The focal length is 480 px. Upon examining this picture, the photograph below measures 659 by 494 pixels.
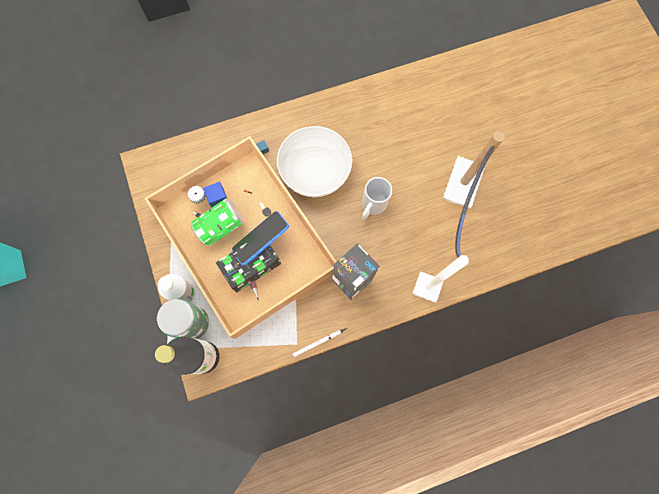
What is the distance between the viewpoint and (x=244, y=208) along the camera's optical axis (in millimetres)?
1240

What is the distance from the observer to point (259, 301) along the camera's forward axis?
1.18 m

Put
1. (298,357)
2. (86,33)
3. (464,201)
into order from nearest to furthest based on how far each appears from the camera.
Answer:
(298,357) → (464,201) → (86,33)

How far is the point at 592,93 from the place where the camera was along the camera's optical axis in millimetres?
1340

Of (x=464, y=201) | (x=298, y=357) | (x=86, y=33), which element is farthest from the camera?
(x=86, y=33)

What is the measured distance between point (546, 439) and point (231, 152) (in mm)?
930

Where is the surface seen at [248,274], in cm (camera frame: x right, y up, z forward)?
(-19.2, -6.5, 113.5)

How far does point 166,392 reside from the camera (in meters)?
1.93

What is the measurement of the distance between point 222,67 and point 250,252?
1476mm

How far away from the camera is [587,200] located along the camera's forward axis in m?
1.26

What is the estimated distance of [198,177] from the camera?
1227mm

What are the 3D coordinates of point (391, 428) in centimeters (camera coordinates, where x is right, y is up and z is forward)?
(17.8, -52.1, 137.8)

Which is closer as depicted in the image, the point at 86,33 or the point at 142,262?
the point at 142,262

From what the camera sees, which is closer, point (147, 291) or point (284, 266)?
point (284, 266)

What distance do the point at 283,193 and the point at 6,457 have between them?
160.6cm

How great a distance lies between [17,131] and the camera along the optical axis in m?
2.19

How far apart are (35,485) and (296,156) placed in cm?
164.9

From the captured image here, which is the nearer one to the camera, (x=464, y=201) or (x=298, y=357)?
(x=298, y=357)

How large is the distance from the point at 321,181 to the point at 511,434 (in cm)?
73.2

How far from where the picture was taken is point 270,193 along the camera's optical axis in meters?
1.25

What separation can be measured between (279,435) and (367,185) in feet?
3.86

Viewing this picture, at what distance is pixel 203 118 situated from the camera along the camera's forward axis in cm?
222.1

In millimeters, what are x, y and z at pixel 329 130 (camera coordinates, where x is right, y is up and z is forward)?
(-1, 296, 1221)
